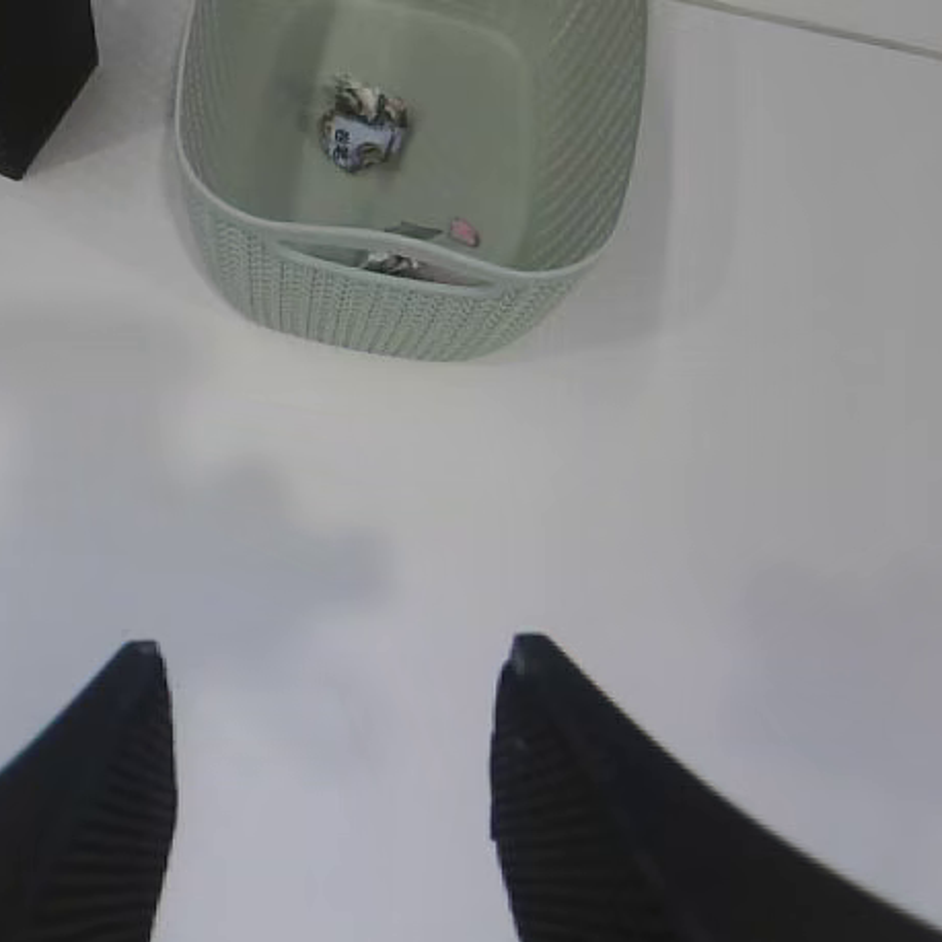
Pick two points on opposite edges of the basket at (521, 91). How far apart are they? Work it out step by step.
Actual size ≈ 14.6 cm
Opposite edges: (184, 179), (628, 179)
Size in the image = 628 − 184 = 444 px
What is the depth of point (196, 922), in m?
0.318
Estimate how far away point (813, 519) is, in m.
0.393
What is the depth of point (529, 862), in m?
0.105
